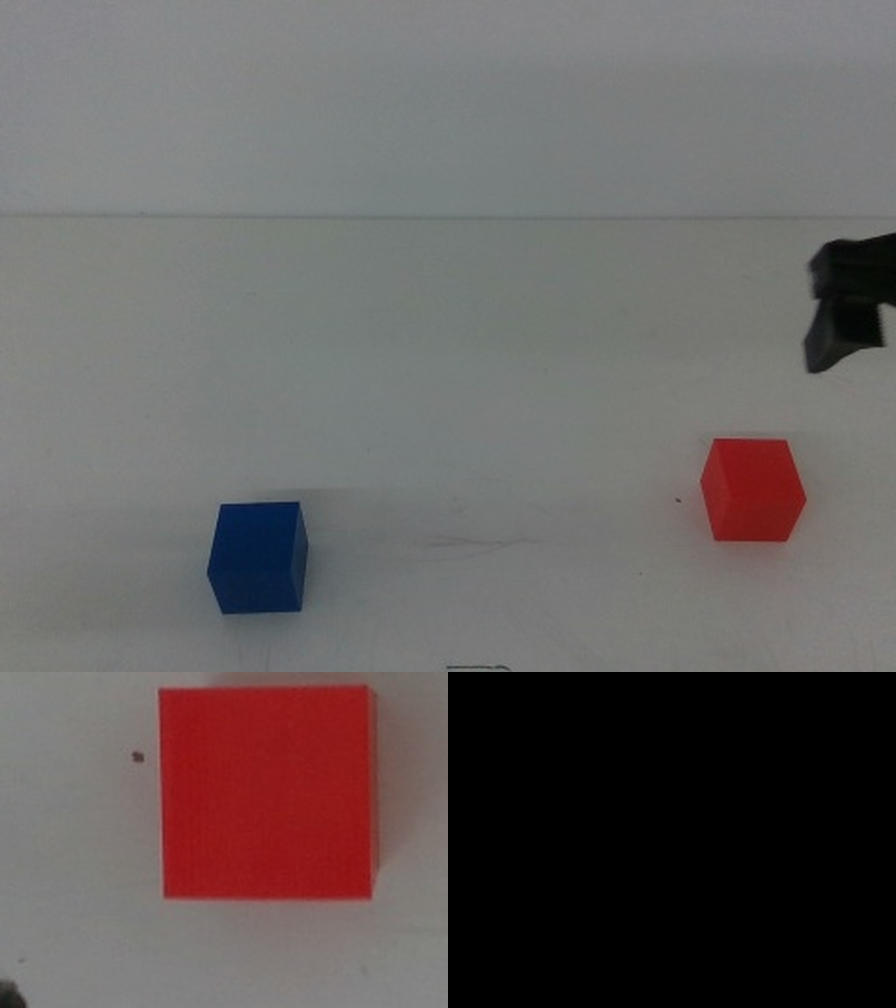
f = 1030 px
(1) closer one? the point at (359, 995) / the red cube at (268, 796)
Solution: The red cube at (268, 796).
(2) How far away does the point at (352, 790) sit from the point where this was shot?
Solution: 0.239 m.
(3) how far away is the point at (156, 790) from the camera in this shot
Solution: 0.298 m.
